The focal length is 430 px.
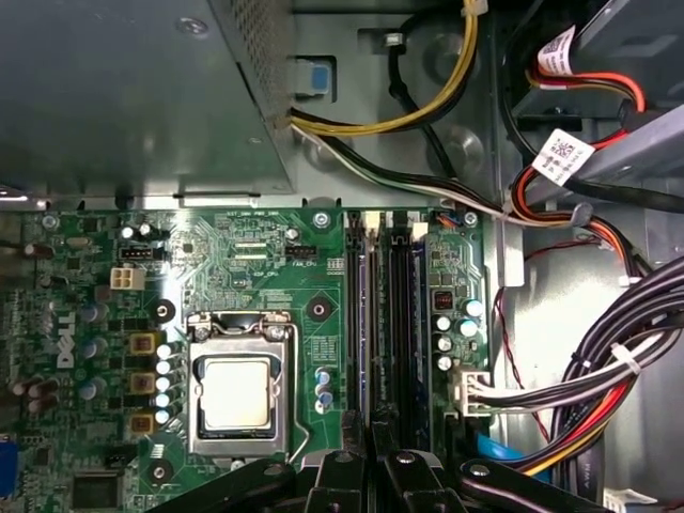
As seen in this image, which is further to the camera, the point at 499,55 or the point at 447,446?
the point at 499,55

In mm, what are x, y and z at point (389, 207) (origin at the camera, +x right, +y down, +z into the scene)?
(24, -27, 209)

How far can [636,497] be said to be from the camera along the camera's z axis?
158 millimetres

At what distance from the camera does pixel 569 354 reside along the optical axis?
219 millimetres

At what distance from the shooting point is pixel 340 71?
22.5 cm

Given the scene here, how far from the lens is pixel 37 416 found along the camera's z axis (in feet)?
0.653

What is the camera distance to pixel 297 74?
22.3 cm

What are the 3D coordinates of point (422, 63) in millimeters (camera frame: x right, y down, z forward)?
(44, -106, 226)

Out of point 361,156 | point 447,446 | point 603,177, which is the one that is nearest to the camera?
point 603,177

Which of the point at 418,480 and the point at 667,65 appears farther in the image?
the point at 667,65

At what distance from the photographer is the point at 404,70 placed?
0.739 ft

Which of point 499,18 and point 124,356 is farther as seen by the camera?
point 499,18

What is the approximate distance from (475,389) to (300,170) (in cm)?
13.4

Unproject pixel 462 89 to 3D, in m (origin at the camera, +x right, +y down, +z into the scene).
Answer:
(0.047, -0.067, 0.164)

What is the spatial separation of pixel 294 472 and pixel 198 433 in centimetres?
11.2

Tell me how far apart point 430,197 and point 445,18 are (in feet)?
0.329

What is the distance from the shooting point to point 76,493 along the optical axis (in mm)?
194

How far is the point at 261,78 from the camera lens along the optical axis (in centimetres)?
12.1

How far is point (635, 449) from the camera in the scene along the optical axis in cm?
21.7

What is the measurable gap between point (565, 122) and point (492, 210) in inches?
2.76

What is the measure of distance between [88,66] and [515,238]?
190 millimetres

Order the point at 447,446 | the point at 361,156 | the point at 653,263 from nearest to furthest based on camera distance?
1. the point at 653,263
2. the point at 447,446
3. the point at 361,156

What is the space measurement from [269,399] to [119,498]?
0.085 meters
